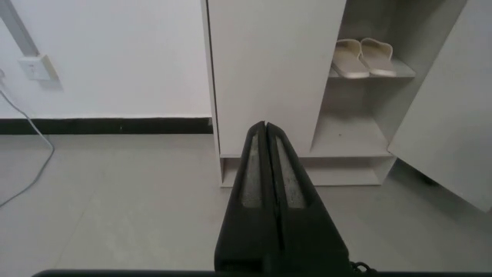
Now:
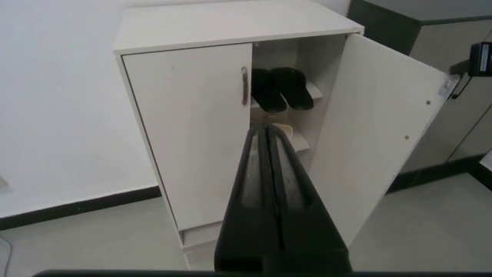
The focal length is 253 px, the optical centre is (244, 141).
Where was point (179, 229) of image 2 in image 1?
[221, 156]
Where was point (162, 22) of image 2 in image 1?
out of view
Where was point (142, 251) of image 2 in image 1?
[176, 181]
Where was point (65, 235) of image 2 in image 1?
[102, 151]
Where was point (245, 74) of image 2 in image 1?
out of view
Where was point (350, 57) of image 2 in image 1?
out of view
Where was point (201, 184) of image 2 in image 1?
[263, 81]
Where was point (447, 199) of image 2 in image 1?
out of view
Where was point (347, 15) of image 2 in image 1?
out of view
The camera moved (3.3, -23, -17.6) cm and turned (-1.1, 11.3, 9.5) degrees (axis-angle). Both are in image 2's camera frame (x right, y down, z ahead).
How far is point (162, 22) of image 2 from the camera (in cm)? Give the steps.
Same point in image 1: out of view, so can't triangulate
Estimated depth ≈ 48.4 cm
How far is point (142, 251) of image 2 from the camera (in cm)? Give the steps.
Same point in image 1: (176, 181)
Lens distortion: small
Without the rotation = (176, 181) rotated by (1.1, -11.3, -9.5) degrees = (127, 195)
Shift in y = 195 - 251 = -56 px
Pixels from centre = 195 - 141 = 54 px
Depth = (focal length × move down - pixels from centre × move ahead) / shift = (253 × (-23) - 54 × (-17.6)) / (-56) = (-5819 - (-950.4)) / (-56) = -4868.6 / (-56) = 86.9 cm
